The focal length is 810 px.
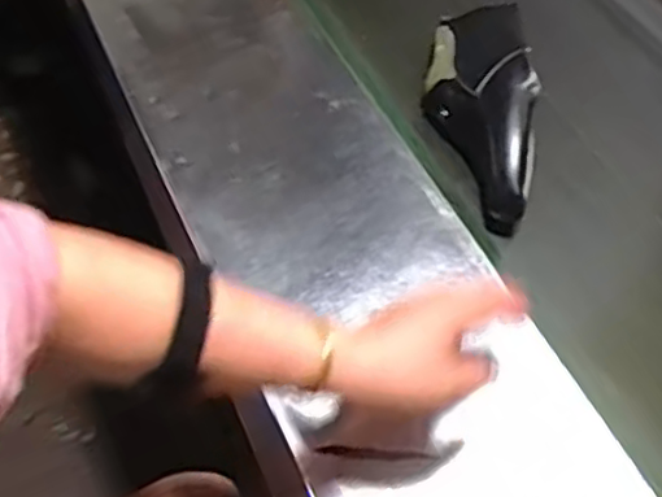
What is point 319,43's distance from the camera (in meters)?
0.922

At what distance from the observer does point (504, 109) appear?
76.7cm

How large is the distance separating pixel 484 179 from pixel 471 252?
10.9 cm

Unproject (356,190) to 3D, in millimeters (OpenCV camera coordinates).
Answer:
(25, -56, 762)

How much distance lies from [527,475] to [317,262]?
240 millimetres

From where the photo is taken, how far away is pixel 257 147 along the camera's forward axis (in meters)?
0.803

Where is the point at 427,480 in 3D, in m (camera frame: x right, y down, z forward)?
(0.076, 0.174, 0.645)

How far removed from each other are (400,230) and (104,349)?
0.335 meters

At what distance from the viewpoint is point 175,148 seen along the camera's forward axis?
2.612 ft

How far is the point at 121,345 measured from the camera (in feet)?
1.512

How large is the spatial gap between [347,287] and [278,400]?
0.120 metres

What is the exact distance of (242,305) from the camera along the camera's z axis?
499mm

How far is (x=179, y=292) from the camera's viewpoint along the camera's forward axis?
48.0cm

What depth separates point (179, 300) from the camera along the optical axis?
0.479 meters

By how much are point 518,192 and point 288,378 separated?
13.48 inches

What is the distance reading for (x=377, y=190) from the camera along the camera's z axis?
76.2 centimetres

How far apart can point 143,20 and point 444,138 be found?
0.375m

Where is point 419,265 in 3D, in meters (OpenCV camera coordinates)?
(0.078, 0.013, 0.709)
